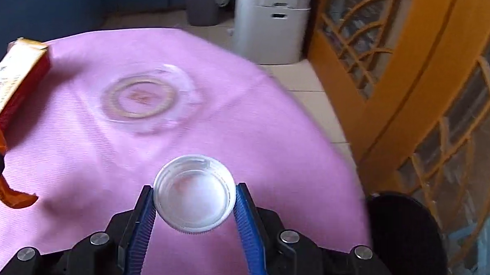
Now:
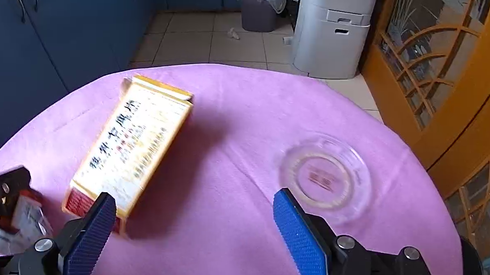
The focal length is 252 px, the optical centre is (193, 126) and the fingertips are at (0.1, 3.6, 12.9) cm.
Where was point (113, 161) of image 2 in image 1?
out of view
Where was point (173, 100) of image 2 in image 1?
[35, 50]
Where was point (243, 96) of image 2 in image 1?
[101, 49]
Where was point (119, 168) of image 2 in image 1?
out of view
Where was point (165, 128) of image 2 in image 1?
[24, 69]
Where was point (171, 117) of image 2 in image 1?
[29, 61]
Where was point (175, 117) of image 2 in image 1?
[31, 60]
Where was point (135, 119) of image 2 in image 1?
[9, 66]
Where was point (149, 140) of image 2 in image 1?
[13, 79]
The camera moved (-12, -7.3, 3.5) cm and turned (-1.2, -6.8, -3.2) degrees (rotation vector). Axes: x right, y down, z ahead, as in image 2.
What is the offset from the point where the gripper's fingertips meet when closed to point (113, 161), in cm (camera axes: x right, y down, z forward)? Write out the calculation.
Same point in image 1: out of view, so can't triangulate
Estimated depth ≈ 18.1 cm
Right of the camera ≈ -6.0 cm
Down from the camera ≈ 2.7 cm
Offset = (right, down, depth) − fingertips = (-6.0, 2.7, 18.1) − (0.1, 3.6, 12.9) = (-6.1, -0.9, 5.2) cm
If I closed now, would that point be between the fingertips? no
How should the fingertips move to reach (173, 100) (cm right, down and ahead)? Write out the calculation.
Same point in image 1: (35, 50)
Lens distortion: too large to triangulate
Estimated depth ≈ 20.0 cm
Right of the camera = (x − centre x) × depth / focal length = (173 − 193) × 20.0 / 252 = -1.6 cm
Down from the camera = (y − centre y) × depth / focal length = (100 − 126) × 20.0 / 252 = -2.1 cm
Offset = (right, down, depth) − fingertips = (-1.6, -2.1, 20.0) − (0.1, 3.6, 12.9) = (-1.7, -5.7, 7.1) cm
If I closed now, would that point be between the fingertips? no
